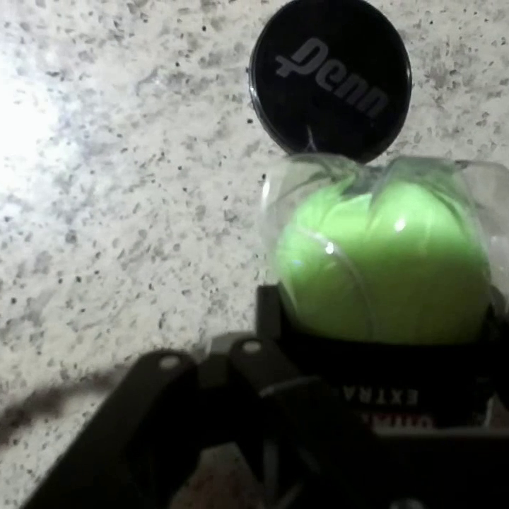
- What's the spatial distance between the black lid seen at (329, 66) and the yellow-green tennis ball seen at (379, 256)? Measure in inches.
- About 4.9in.
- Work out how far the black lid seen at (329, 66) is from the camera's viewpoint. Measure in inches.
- About 9.3in.
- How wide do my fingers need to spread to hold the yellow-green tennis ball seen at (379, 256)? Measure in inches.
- About 2.4in.
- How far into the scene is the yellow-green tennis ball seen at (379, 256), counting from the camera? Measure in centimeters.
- About 14.5cm.
